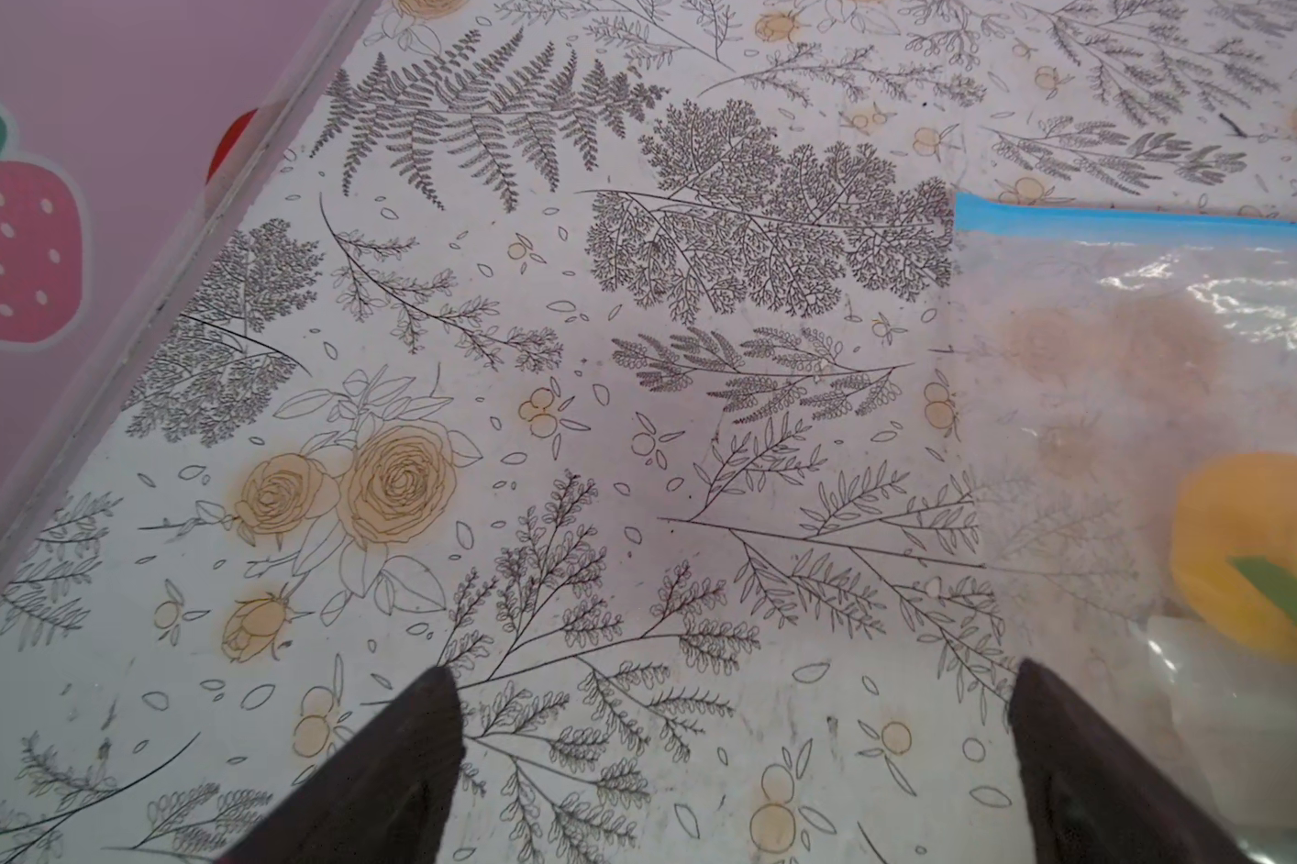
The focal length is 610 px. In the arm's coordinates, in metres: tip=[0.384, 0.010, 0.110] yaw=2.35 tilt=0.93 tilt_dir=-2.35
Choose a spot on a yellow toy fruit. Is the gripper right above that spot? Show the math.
Yellow toy fruit: at (1283, 507)
Where the gripper would land: (741, 695)
Gap right in the image ~ 0.145 m
Gap up in the image ~ 0.041 m
Image right, in the arm's axes = (cos(yaw), sin(yaw)) = (cos(2.35), sin(2.35)) = (-0.703, 0.711)
Image up, in the arm's axes = (-sin(yaw), cos(yaw)) = (-0.711, -0.703)
Move = gap right * image right + gap up * image up = 0.145 * (-0.703, 0.711) + 0.041 * (-0.711, -0.703) = (-0.131, 0.074) m
New position = tip + move = (0.384, 0.010) + (-0.131, 0.074) = (0.253, 0.084) m
Distance to move = sqrt((-0.131)**2 + 0.074**2) = 0.150 m
Lined up (within 0.02 m)? 0.150 >= 0.02, so no
